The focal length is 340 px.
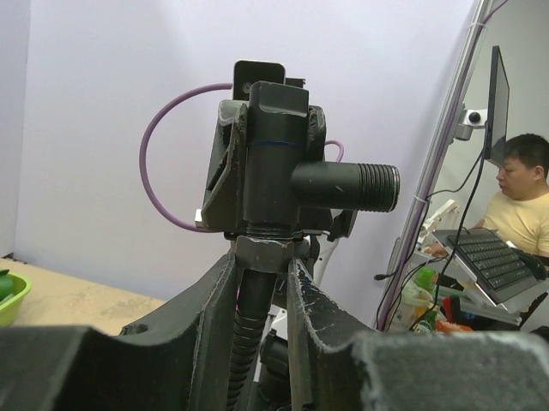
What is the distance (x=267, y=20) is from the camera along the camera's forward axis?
766 mm

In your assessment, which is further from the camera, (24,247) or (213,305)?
(24,247)

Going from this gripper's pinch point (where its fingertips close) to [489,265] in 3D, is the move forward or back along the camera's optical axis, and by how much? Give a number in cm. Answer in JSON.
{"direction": "forward", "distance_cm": 50.9}

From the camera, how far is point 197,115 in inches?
32.43

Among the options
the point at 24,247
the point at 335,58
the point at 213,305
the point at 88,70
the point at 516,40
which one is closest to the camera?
the point at 213,305

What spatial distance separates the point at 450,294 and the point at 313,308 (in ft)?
4.190

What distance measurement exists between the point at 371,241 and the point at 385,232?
4.1 centimetres

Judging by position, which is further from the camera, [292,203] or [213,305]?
[292,203]

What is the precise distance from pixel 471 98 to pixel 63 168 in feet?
3.394

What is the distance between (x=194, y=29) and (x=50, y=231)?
67.3 cm

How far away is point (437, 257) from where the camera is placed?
84.0cm

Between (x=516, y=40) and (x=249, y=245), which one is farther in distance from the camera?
(x=516, y=40)

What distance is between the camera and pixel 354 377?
3.4 cm

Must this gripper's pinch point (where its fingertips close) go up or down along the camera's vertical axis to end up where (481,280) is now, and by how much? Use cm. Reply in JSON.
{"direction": "down", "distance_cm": 10.7}

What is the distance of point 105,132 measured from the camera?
854 millimetres

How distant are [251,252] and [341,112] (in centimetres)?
72.4

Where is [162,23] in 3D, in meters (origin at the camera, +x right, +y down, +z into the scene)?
(-0.279, -0.440, 0.788)

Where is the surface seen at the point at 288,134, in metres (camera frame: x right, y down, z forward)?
(0.003, -0.030, 0.135)

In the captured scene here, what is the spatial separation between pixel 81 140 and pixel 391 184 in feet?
3.076

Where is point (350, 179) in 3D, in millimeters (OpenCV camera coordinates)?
(28, -12, 134)

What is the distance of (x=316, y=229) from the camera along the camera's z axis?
19.0 centimetres

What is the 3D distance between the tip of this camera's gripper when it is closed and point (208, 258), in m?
0.783

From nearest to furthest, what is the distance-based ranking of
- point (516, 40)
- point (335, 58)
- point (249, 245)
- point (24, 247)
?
point (249, 245)
point (335, 58)
point (24, 247)
point (516, 40)

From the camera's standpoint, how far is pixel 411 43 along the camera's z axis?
2.461 feet

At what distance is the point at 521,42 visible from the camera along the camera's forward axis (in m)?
1.685

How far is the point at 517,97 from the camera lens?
1733 millimetres

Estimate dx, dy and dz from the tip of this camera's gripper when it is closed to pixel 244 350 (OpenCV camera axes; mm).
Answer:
(-6, 32, -17)
